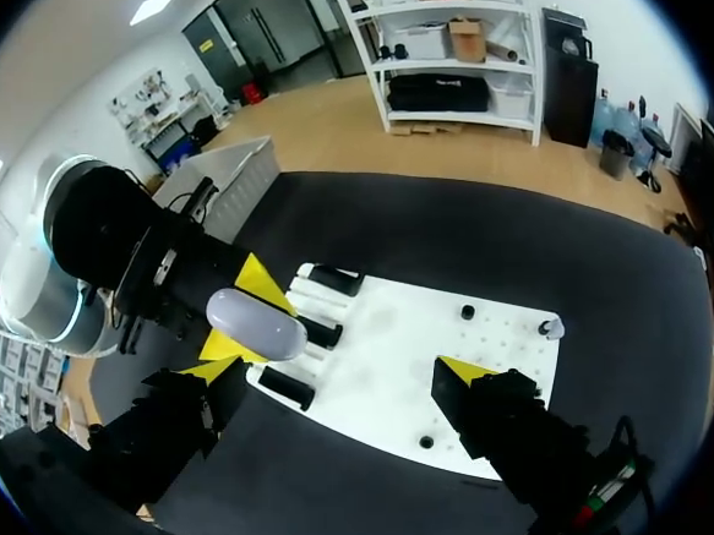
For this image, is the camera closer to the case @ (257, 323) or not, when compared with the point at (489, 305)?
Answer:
yep
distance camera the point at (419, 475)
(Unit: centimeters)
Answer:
About 16.4 cm from the camera.
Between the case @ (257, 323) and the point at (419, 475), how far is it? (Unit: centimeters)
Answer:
It comes to 19.0 cm.
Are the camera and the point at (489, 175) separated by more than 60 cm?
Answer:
yep
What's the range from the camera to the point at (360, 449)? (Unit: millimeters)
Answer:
It's 191 mm away.
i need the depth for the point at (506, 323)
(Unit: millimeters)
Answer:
Around 208 mm.
